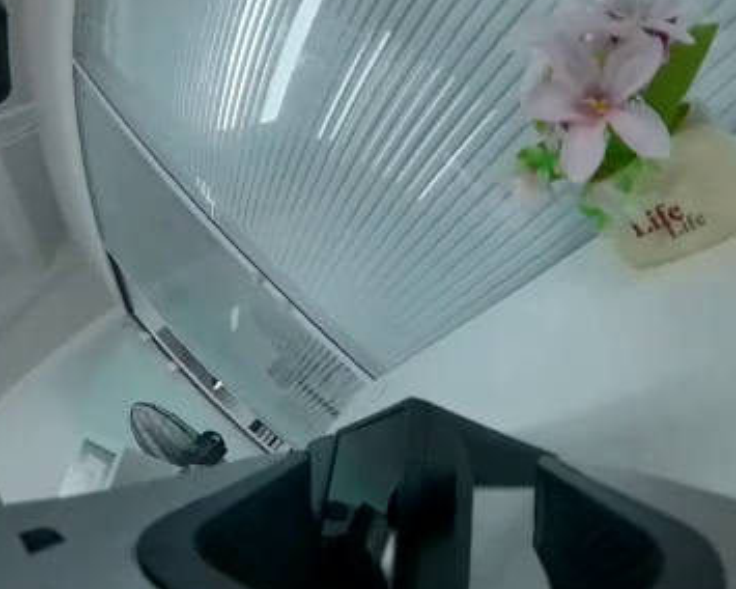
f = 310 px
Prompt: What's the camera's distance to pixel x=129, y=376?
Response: 84.7 inches

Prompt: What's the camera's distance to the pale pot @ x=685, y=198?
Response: 5.3 inches

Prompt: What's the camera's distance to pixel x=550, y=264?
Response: 15.5 inches

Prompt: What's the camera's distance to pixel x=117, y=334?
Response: 88.5 inches

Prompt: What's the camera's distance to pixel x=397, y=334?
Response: 24.9 inches

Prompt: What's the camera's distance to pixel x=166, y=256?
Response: 41.2 inches

